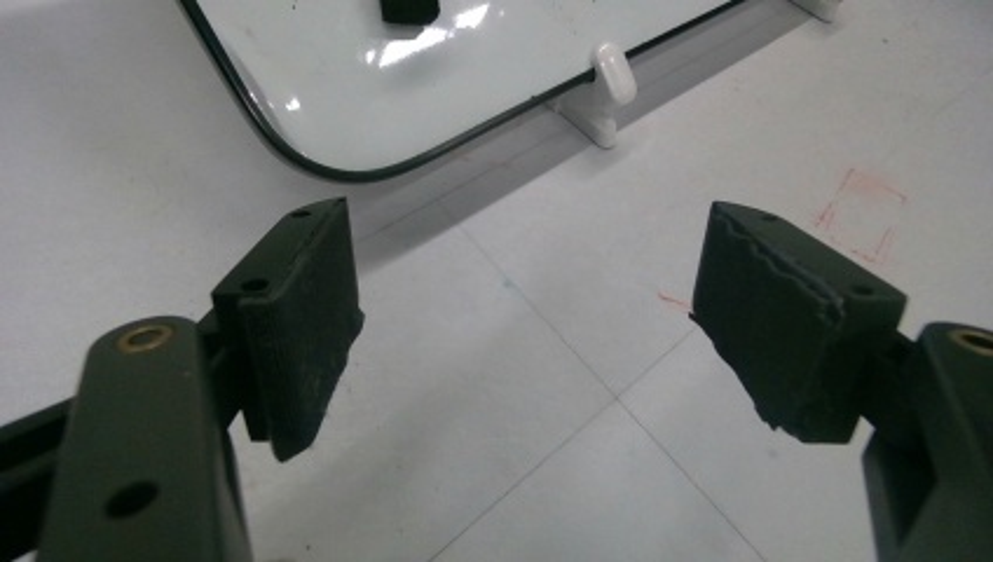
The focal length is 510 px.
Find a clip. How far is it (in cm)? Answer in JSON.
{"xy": [610, 76], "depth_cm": 18.1}
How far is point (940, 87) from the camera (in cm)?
25.0
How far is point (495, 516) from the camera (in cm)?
13.1
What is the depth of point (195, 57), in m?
0.215
